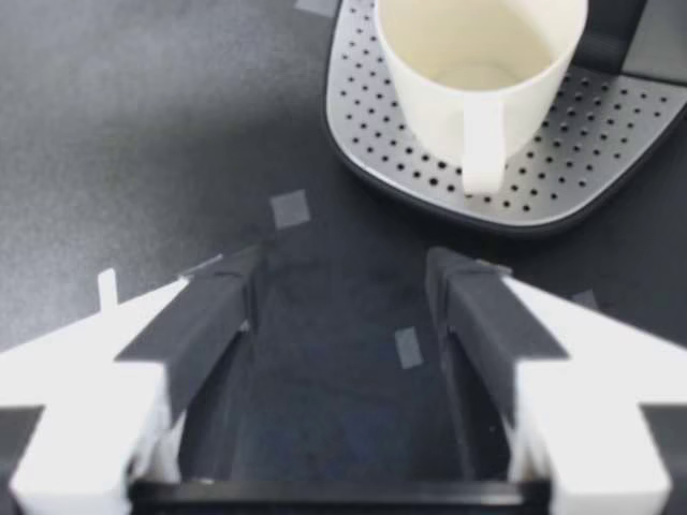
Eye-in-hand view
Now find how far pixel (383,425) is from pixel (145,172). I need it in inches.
7.9
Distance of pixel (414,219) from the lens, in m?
0.367
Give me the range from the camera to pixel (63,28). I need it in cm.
43.9
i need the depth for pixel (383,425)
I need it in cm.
33.8
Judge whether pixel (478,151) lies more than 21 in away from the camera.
no
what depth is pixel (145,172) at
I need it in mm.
399
